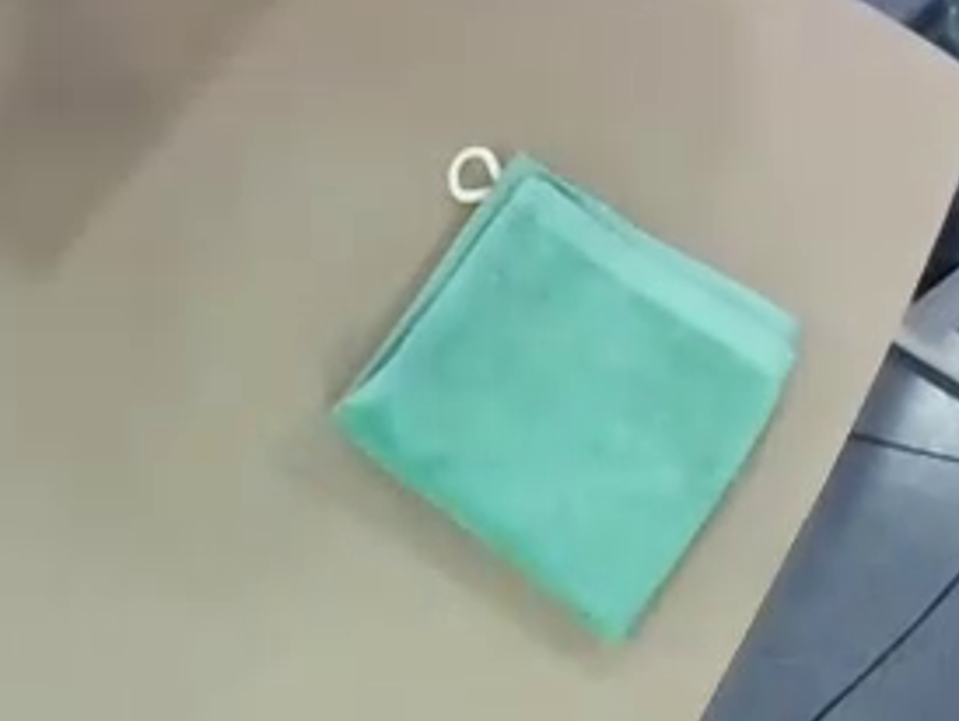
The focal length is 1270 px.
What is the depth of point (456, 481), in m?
0.581
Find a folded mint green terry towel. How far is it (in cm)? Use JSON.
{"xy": [572, 397], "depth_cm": 58.6}
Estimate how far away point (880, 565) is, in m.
1.462
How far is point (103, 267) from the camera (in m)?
0.639
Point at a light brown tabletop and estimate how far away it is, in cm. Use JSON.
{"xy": [50, 390], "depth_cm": 63.0}
